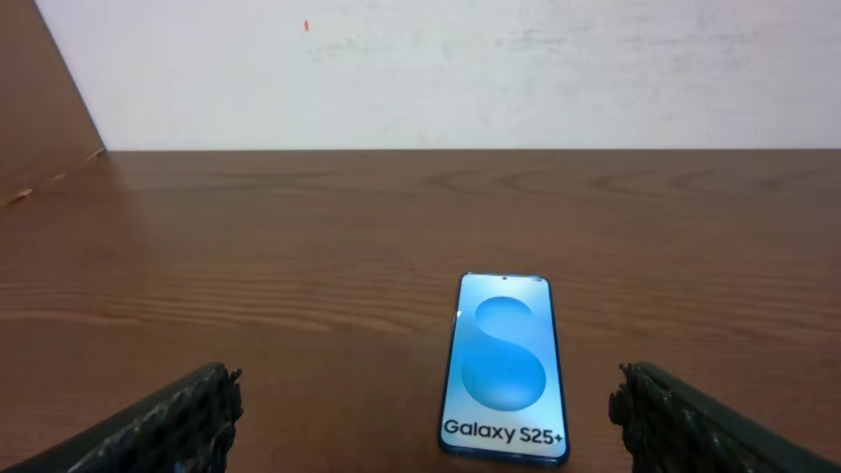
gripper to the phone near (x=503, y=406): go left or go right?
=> Right
